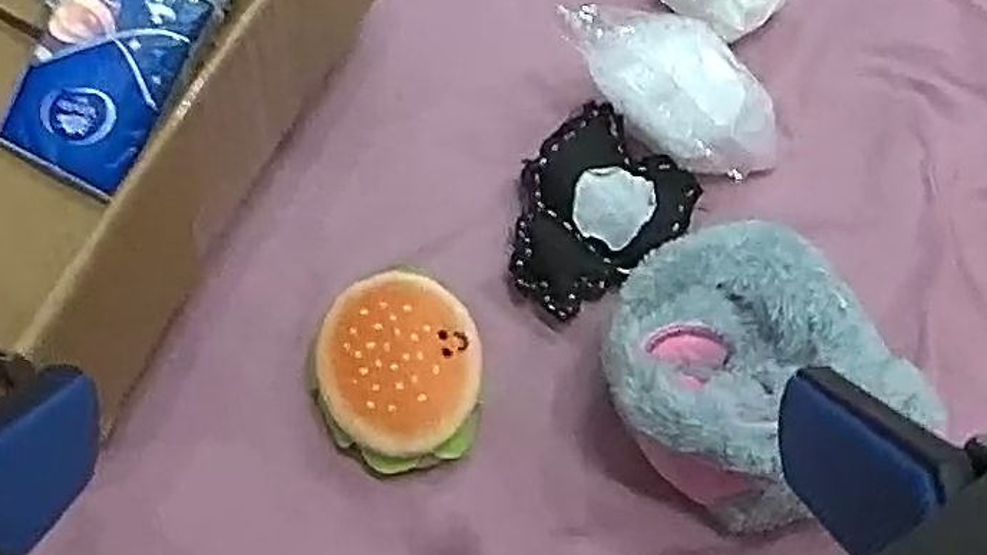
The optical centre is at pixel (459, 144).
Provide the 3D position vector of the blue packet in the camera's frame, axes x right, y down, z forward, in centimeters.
[-10.8, -0.8, 33.0]
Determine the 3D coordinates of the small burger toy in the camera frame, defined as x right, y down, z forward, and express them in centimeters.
[-1.2, 7.3, 30.0]
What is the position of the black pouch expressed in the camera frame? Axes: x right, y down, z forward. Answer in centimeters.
[5.1, 3.2, 34.3]
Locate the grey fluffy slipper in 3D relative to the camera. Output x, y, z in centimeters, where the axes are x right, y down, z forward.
[8.3, 5.7, 28.7]
